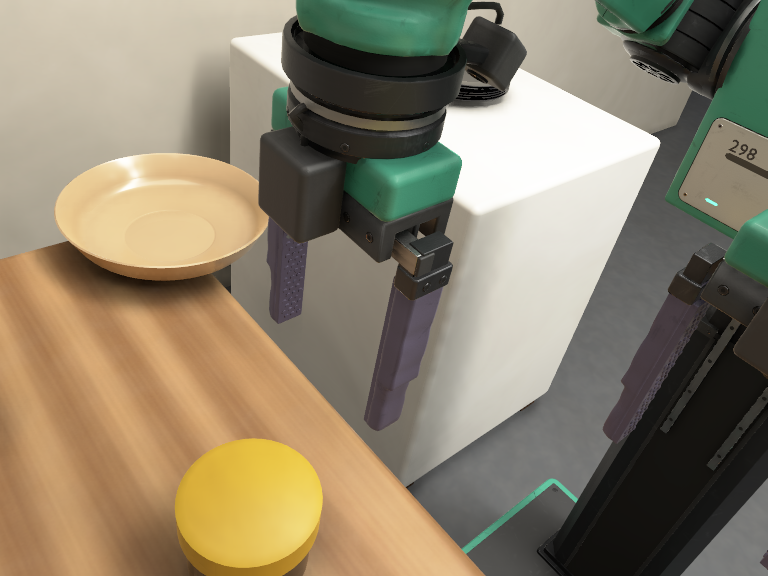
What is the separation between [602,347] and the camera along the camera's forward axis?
83.34 inches

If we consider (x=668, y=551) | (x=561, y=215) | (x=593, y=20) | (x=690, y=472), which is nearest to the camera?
(x=690, y=472)

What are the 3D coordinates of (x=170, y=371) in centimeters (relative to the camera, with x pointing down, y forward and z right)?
(8.8, 68.1, -22.5)

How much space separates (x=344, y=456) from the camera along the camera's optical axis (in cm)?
63.1

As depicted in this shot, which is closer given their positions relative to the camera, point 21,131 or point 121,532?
point 121,532

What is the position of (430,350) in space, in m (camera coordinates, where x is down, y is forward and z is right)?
(0.120, 1.238, 0.089)

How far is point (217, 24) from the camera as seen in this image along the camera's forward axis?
1546 millimetres

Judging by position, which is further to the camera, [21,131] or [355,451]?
[21,131]

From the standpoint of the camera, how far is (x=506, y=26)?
2.240 meters

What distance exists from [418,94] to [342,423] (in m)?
0.488

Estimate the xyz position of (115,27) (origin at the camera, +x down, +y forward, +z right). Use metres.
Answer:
(-0.563, 1.398, -0.580)

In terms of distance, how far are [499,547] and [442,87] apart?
46.66 inches

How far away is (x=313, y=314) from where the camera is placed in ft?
5.091

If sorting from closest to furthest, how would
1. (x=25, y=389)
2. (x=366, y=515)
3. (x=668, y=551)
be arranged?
(x=366, y=515), (x=25, y=389), (x=668, y=551)

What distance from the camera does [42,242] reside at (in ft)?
5.163

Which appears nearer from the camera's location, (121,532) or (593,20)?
(121,532)

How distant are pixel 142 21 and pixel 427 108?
1417 mm

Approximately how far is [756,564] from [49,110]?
195.9 centimetres

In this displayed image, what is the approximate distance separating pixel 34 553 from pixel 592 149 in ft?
3.670

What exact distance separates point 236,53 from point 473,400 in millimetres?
945

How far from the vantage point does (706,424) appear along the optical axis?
88.5cm

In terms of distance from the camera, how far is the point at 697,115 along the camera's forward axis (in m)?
3.872

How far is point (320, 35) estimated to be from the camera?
0.720 ft
